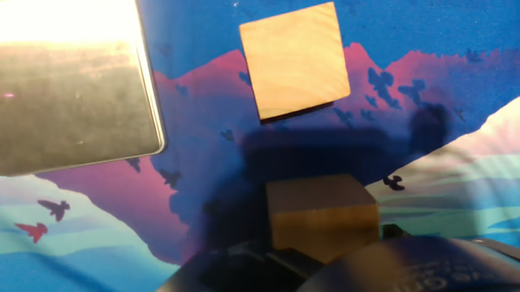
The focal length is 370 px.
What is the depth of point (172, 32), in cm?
22.6
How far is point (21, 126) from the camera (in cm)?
22.0
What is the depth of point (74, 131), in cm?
22.2
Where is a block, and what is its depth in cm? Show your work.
Location: (291, 40)
Opposite edges: (249, 72), (342, 49)
Size in pixels = sqrt((342 - 249)**2 + (72 - 49)**2) = 96 px
Real size ~ 4.8 cm
Depth = focal length * real size / size in pixels = 370 * 4.8 / 96 = 18.5 cm
